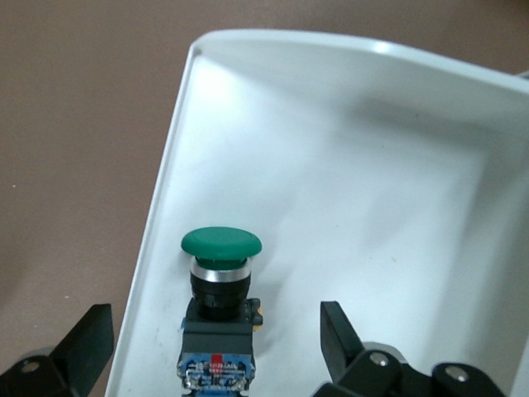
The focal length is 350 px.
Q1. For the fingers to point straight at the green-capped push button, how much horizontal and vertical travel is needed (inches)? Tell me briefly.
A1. The offset is 0.1 inches to the right and 1.2 inches up.

